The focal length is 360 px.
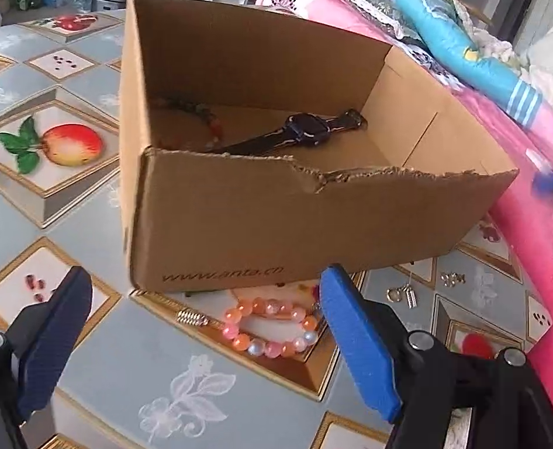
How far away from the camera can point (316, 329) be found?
9.30 inches

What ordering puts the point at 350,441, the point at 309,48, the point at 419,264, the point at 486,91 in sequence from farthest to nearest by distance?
the point at 486,91 > the point at 309,48 > the point at 419,264 > the point at 350,441

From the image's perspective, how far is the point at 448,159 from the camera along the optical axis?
0.330 metres

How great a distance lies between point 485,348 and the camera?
0.276m

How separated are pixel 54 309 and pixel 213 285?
143mm

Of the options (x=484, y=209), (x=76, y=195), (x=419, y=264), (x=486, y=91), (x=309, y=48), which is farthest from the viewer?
(x=486, y=91)

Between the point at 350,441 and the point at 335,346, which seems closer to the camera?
the point at 350,441

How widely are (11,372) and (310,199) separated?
0.475 feet

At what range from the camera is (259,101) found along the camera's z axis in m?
0.378

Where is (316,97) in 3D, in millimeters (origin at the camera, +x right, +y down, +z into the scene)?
(50, -146, 401)

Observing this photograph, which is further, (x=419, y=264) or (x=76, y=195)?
(x=419, y=264)

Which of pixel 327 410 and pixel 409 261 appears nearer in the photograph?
pixel 327 410

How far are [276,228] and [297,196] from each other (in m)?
0.025

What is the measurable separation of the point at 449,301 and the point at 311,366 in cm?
16.0

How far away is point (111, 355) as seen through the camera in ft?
0.573

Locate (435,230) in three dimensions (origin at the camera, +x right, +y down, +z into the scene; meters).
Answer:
(0.130, 0.008, 0.273)

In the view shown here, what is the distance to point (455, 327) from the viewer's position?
11.07 inches

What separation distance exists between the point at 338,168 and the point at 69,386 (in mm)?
305

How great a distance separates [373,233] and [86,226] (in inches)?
7.53

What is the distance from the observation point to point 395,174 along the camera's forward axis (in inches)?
7.13

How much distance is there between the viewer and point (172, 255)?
18.0 centimetres

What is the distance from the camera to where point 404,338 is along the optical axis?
85 mm

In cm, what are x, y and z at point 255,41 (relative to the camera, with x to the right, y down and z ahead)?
(-1.6, -17.9, 32.0)
